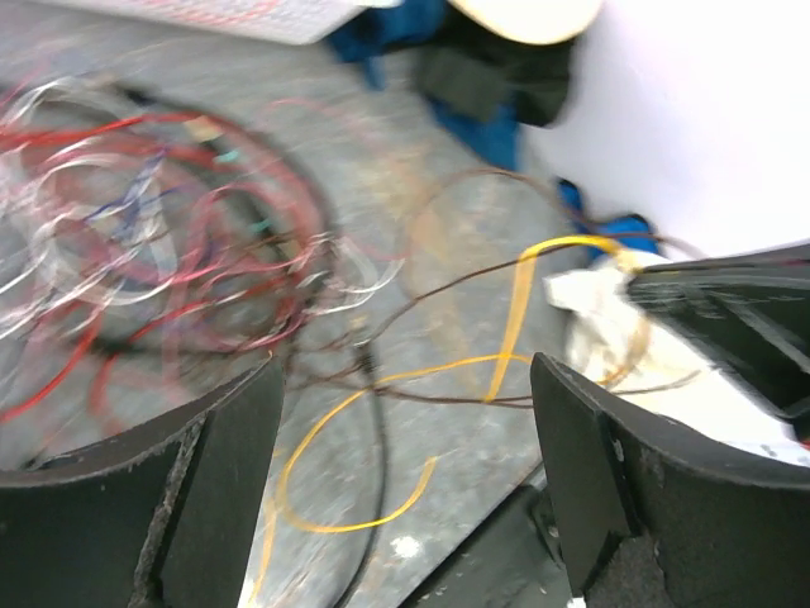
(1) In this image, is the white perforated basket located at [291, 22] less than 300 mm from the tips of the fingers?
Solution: No.
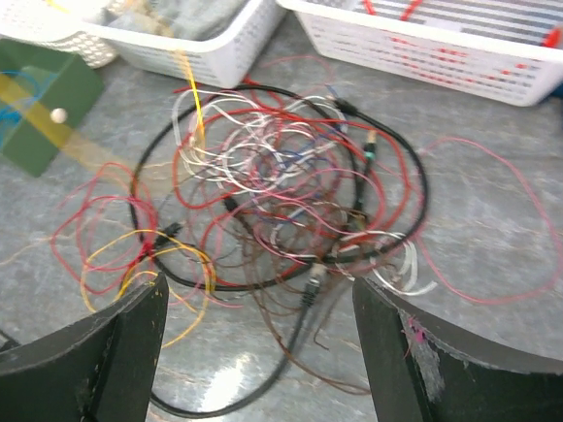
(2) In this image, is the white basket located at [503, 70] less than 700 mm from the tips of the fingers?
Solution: Yes.
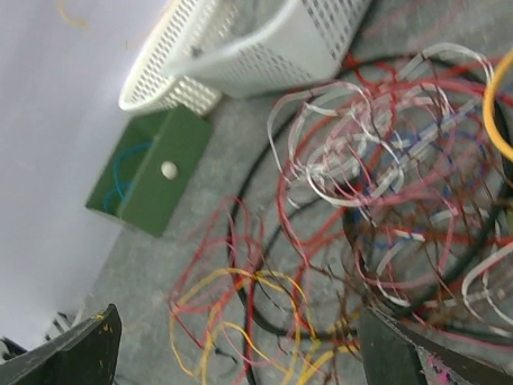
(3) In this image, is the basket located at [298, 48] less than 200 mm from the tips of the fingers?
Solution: No.
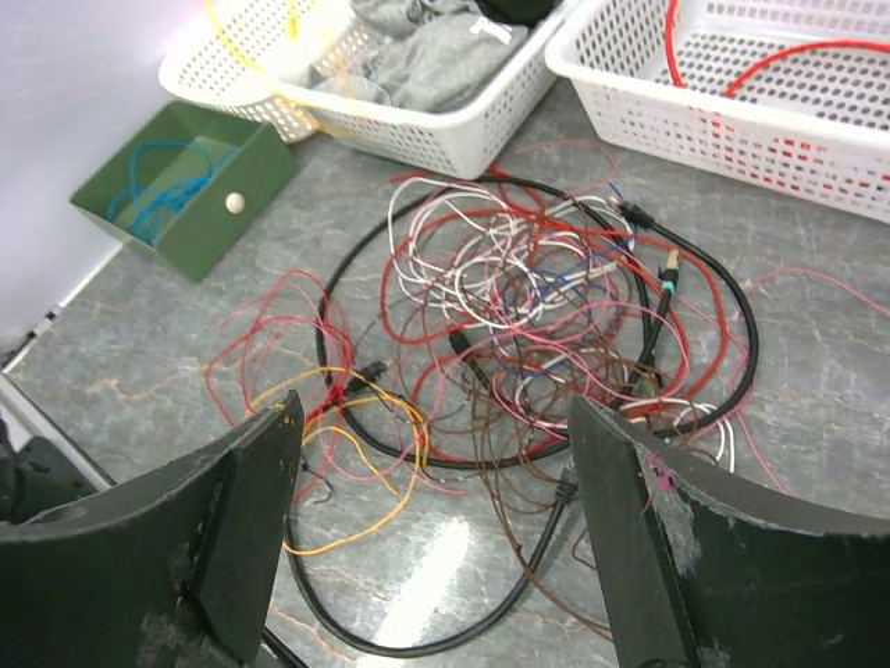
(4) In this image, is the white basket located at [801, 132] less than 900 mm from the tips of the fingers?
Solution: Yes.
